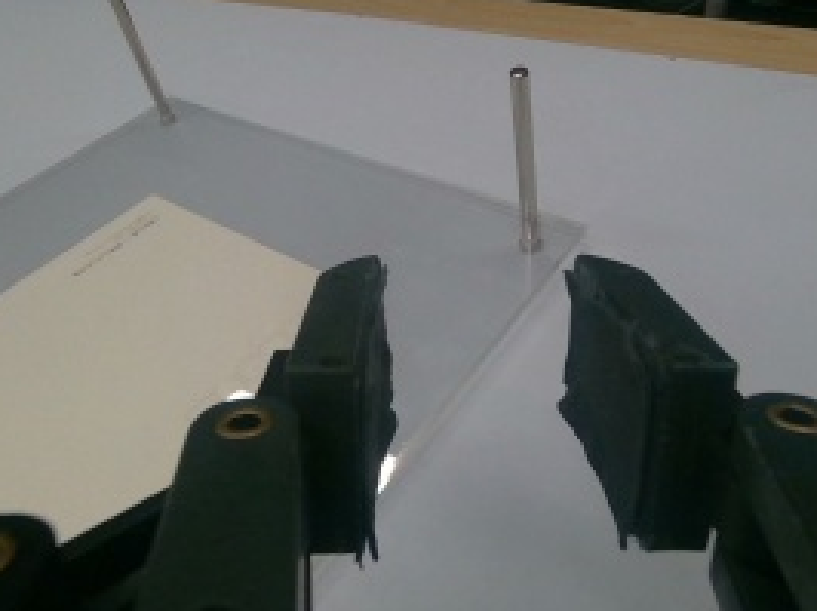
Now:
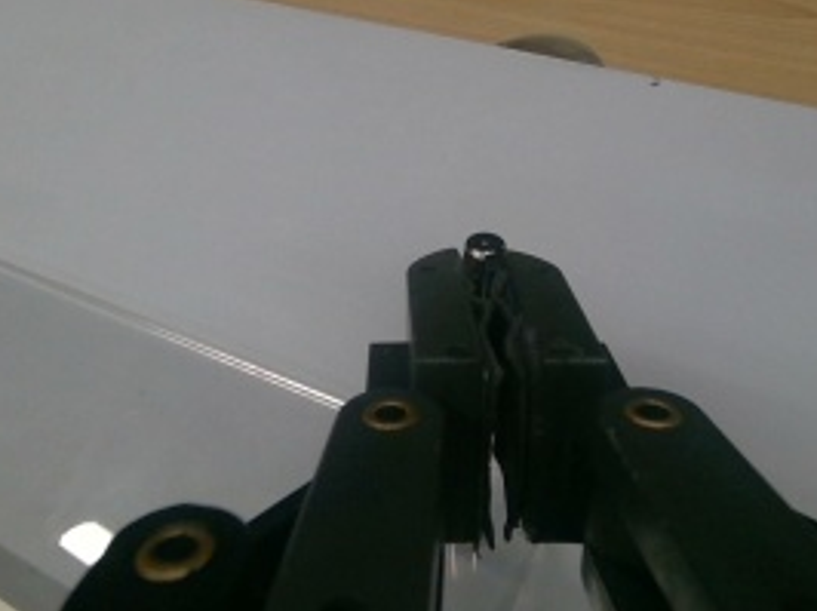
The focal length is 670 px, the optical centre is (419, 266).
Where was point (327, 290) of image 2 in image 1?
[476, 148]
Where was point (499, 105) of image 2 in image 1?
[575, 71]
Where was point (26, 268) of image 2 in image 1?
[289, 143]
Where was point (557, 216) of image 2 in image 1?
[612, 118]
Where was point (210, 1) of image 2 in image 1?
[380, 23]
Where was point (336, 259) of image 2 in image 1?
[480, 136]
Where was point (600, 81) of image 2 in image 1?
[638, 60]
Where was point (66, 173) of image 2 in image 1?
[303, 103]
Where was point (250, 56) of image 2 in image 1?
[412, 50]
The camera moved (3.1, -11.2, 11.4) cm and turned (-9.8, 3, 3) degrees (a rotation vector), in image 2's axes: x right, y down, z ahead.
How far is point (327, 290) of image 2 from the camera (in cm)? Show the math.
Same point in image 1: (476, 148)
Lens distortion: small
Corrected for the turn = (476, 148) rotated by (9.8, -3, -3) degrees = (433, 23)
Shift in y = 23 - 290 = -267 px
Pixels from centre = 23 - 266 = -243 px
Depth = (focal length * move down - pixels from centre * move ahead) / shift = (670 * (-11.2) - (-243) * 11.4) / (-267) = (-7504 - (-2770.2)) / (-267) = -4733.8 / (-267) = 17.7 cm
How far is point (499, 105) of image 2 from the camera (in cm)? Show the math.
Same point in image 1: (575, 71)
Lens distortion: small
Corrected for the turn = (575, 71) rotated by (9.8, -3, -3) degrees = (534, -66)
Shift in y = -66 - 105 = -171 px
Pixels from centre = -66 - 266 = -332 px
Depth = (focal length * move down - pixels from centre * move ahead) / shift = (670 * (-11.2) - (-332) * 11.4) / (-171) = (-7504 - (-3784.8)) / (-171) = -3719.2 / (-171) = 21.7 cm
